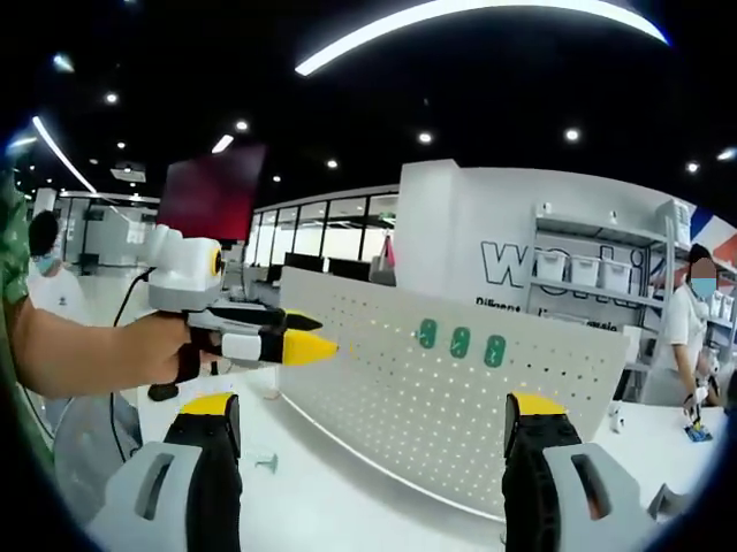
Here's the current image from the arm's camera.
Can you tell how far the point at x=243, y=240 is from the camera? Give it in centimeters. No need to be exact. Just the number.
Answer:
68
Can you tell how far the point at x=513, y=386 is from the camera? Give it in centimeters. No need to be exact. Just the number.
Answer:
26
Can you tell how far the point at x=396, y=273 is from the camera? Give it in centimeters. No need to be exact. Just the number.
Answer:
296
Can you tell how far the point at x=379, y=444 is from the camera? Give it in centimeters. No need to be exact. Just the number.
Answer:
40
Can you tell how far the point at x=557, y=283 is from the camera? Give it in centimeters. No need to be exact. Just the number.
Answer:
160
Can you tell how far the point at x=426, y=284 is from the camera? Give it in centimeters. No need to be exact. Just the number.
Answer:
272
